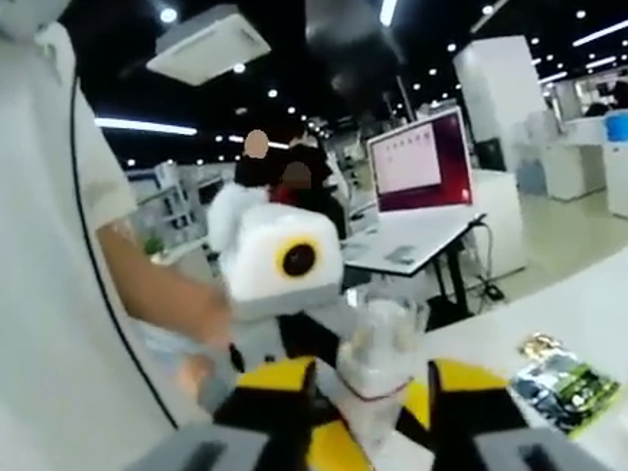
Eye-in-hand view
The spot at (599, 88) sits 2.93 meters from the camera.
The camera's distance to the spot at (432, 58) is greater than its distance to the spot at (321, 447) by 4.51 meters.
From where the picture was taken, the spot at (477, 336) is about 0.50 meters away.
